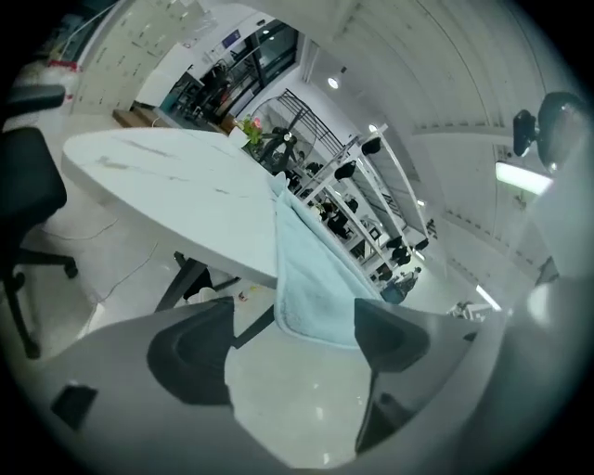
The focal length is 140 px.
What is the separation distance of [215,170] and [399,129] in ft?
9.295

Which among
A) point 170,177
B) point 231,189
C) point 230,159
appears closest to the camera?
point 170,177

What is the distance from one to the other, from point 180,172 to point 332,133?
764.1 cm

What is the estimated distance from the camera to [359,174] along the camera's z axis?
1.551m

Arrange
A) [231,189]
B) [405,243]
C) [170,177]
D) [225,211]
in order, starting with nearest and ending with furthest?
[170,177] → [225,211] → [231,189] → [405,243]

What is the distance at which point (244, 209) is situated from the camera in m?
0.181

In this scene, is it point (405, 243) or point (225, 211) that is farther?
point (405, 243)

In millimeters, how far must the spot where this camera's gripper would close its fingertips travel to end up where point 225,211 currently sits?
119

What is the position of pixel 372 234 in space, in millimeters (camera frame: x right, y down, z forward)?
(1152, 6, 1967)

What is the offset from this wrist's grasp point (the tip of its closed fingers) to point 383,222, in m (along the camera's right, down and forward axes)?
(1.509, -0.257, 2.092)

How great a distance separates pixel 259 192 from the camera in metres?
0.289

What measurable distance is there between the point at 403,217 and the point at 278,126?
2.629m

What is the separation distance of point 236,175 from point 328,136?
25.002ft

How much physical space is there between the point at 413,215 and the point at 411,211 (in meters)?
0.079

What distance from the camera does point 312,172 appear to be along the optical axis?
3068 mm

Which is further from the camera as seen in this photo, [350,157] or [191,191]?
[350,157]

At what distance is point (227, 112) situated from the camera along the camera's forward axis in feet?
12.643

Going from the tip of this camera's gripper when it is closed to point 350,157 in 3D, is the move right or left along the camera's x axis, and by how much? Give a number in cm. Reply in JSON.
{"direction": "right", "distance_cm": 55.6}

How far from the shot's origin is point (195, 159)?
0.160 meters

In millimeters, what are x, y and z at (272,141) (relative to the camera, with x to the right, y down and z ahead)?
(-248, -957, 1283)

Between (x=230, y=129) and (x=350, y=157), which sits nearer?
(x=350, y=157)

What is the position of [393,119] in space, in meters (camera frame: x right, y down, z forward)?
(1.549, -1.828, 1.575)

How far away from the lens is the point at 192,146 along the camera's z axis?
0.180m

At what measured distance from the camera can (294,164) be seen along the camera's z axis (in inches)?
60.62

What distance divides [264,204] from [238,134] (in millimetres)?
439

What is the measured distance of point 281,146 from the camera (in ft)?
4.427
